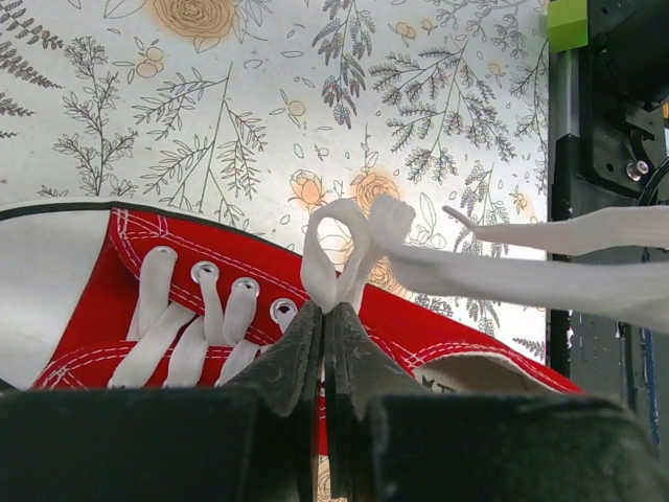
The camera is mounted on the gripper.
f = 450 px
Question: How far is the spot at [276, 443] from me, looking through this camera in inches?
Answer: 1.7 inches.

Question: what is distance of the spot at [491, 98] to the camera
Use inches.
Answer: 11.6 inches.

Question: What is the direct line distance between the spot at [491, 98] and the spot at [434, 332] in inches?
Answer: 7.4 inches.

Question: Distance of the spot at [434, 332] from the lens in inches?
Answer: 7.0 inches.

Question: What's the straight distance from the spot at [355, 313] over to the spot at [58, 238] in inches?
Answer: 4.1 inches.

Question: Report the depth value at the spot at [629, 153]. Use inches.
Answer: 12.2 inches.

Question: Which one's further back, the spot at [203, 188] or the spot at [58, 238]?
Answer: The spot at [203, 188].

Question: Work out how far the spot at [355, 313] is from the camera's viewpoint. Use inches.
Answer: 5.1 inches.

